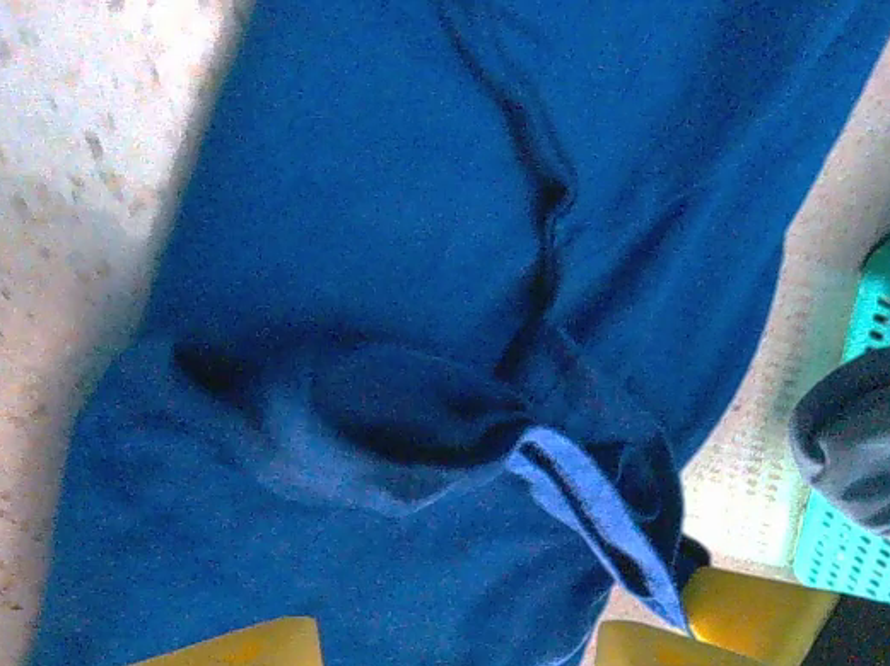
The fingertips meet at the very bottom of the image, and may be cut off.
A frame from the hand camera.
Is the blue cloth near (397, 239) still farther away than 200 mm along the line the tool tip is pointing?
No

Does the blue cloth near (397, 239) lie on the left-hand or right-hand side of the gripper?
left

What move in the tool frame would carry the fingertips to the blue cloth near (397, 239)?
Left: 14 mm / up: 38 mm / forward: 85 mm

